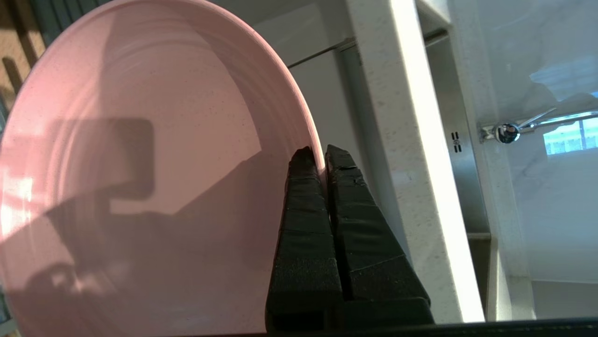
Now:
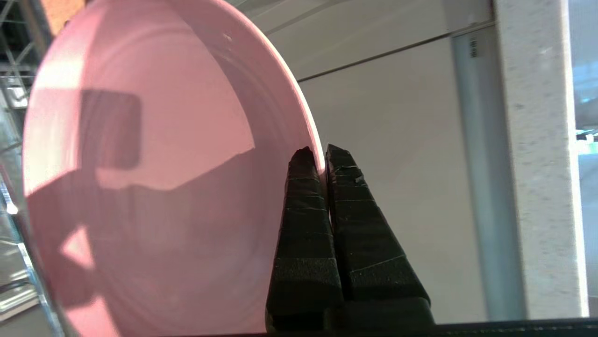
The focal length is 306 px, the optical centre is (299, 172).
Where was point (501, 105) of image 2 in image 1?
[373, 103]
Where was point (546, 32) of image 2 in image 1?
[388, 44]
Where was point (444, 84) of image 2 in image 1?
[334, 88]
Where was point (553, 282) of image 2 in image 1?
[428, 249]
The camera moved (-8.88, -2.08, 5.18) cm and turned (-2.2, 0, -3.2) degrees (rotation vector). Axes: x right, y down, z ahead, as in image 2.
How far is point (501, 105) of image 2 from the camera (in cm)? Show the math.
In image 1: (373, 103)
Lens distortion: small
With the camera's turn undone = (373, 103) rotated by (2.2, 0, 3.2) degrees = (378, 95)
Disparity in x = 378 - 501 = -123 px
Pixels from centre = 378 - 299 = 79 px
Depth = (focal length · move right - pixels from centre · move ahead) / disparity = (306 · (-8.88) - 79 · 5.18) / (-123) = (-2717.28 - 409.22) / (-123) = -3126.5 / (-123) = 25.4 cm
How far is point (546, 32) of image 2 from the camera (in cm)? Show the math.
In image 1: (388, 44)
Lens distortion: small
With the camera's turn undone = (388, 44) rotated by (2.2, 0, 3.2) degrees = (397, 35)
Disparity in x = 397 - 546 = -149 px
Pixels from centre = 397 - 299 = 98 px
Depth = (focal length · move right - pixels from centre · move ahead) / disparity = (306 · (-8.88) - 98 · 5.18) / (-149) = (-2717.28 - 507.64) / (-149) = -3224.92 / (-149) = 21.6 cm
